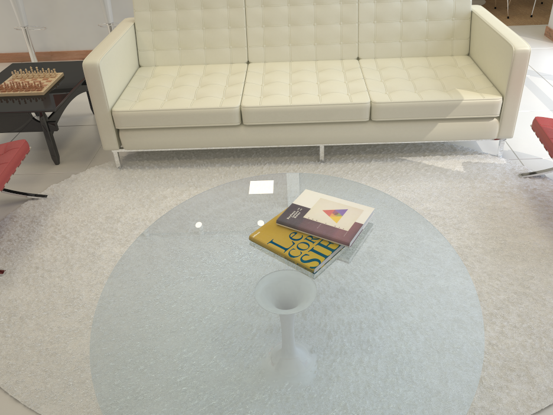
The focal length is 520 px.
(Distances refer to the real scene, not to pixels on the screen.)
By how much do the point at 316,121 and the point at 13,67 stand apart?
2.42 metres

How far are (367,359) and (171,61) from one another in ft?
9.06

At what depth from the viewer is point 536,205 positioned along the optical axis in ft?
9.40

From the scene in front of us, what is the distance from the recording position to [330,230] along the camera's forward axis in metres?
2.05

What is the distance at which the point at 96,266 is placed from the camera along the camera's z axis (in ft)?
8.63

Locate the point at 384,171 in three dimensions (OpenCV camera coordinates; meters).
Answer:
(0.67, -0.23, 3.23)

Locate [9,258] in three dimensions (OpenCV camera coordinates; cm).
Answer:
(-136, 26, 272)

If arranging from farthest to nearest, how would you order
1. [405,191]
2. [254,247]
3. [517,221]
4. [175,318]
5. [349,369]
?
[405,191], [517,221], [254,247], [175,318], [349,369]

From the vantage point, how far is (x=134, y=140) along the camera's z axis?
3.25 metres

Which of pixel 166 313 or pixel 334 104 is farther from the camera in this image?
pixel 334 104

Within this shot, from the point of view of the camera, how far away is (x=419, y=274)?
1.90 m

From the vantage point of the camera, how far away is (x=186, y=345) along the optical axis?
1695 millimetres

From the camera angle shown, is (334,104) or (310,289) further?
(334,104)

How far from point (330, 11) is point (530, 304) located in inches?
90.5

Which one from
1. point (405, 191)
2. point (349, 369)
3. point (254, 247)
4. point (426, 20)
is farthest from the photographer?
point (426, 20)

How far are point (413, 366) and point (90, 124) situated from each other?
10.6 feet

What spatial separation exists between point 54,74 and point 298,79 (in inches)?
68.2

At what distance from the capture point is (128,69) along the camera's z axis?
3.49 metres

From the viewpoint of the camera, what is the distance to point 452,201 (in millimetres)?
2935

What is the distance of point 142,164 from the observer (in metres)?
3.45

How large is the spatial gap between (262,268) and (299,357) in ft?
1.39

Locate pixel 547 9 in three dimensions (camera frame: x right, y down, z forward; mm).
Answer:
(3263, -2378, 6074)

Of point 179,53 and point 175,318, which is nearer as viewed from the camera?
point 175,318
